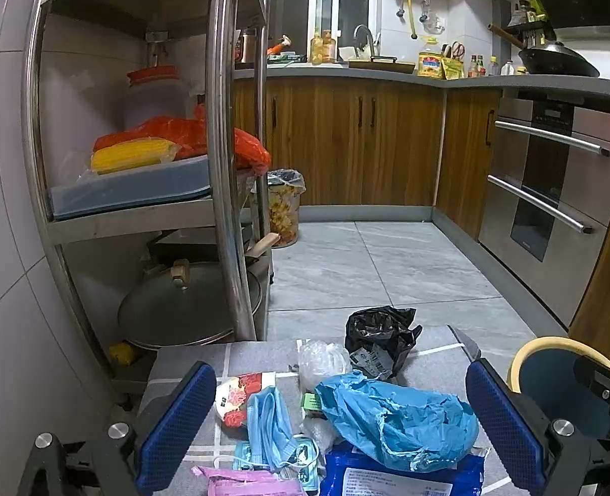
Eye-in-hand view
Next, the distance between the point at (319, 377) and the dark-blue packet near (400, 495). I get 18 centimeters.
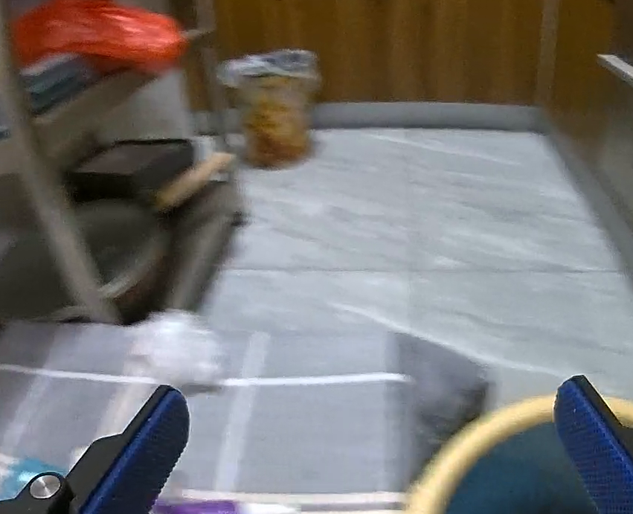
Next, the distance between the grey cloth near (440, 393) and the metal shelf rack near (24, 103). I get 52 centimeters.
